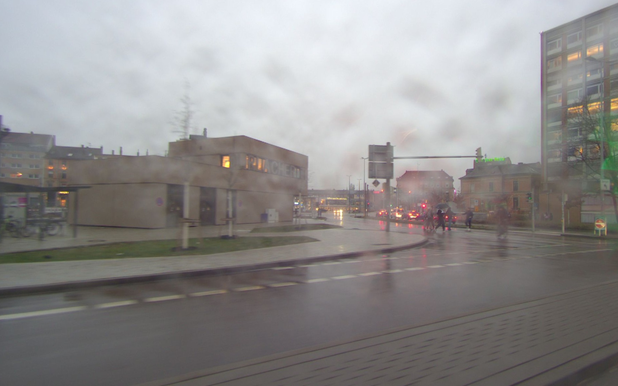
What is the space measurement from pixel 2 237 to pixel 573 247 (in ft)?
109

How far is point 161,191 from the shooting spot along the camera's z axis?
2270cm

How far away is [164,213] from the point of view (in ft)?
74.9

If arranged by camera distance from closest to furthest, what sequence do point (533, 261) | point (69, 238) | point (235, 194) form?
point (533, 261) < point (69, 238) < point (235, 194)

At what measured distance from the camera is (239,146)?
99.9ft

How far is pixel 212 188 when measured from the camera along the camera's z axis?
89.8 feet

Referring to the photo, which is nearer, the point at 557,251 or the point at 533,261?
the point at 533,261

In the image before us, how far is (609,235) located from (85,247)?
29887 millimetres

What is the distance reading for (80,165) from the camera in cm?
2530

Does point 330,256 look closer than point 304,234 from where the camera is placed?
Yes

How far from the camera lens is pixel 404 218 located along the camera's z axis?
1961 inches

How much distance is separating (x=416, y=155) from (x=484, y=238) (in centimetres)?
3843

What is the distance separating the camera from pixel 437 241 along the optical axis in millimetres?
23798

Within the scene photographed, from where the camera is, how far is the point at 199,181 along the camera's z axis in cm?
2574

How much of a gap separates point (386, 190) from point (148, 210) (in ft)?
52.7

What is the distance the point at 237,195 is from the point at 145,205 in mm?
8756

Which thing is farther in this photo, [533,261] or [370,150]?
[370,150]

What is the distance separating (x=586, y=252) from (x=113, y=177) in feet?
107

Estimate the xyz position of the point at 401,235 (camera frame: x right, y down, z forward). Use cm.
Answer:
(482, 211, 1768)

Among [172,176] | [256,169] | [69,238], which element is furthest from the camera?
[256,169]

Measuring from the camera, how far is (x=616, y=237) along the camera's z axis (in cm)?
2182

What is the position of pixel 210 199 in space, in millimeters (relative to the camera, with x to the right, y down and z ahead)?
(-7771, 534, 27241)

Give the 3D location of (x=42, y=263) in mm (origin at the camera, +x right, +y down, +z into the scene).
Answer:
(-6688, 1698, 8791)
